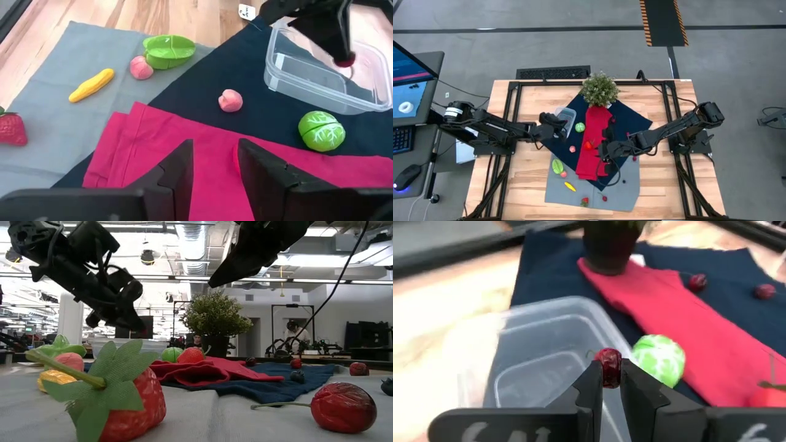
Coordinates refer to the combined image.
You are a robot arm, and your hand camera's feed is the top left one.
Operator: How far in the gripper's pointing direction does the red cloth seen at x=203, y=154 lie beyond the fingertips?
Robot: about 10.3 centimeters
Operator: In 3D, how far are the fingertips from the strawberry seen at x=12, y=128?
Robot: about 21.8 centimeters
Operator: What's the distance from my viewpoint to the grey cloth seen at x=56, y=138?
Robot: about 22.1 centimeters
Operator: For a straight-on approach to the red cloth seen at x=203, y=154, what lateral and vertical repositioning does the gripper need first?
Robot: left: 0.5 centimeters, down: 7.1 centimeters
